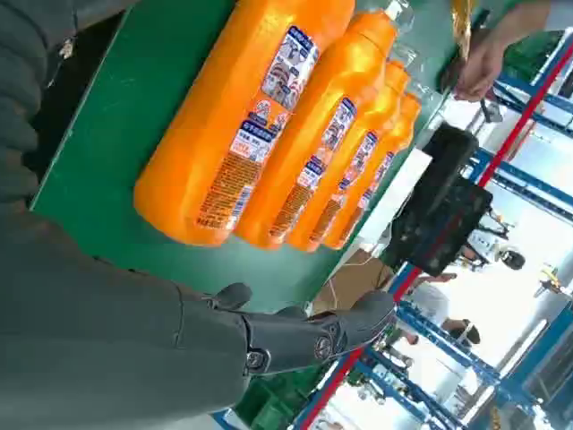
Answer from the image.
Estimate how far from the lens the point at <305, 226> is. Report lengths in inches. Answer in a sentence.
It's roughly 19.7 in from the lens.

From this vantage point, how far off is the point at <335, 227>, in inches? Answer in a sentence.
It's 23.2 in away.

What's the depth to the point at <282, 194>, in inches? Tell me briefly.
Looks like 15.7 in.

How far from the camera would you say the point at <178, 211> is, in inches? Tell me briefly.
Around 11.7 in.

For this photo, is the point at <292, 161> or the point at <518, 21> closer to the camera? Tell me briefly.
Looks like the point at <292, 161>.

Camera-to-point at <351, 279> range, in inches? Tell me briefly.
Somewhere near 40.3 in.

